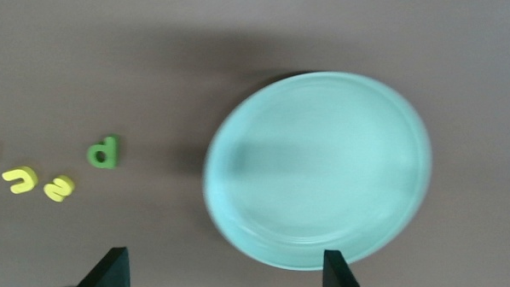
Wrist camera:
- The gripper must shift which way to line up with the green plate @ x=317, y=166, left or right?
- right
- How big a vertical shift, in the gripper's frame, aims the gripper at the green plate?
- up 16 millimeters
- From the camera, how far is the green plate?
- about 309 millimeters
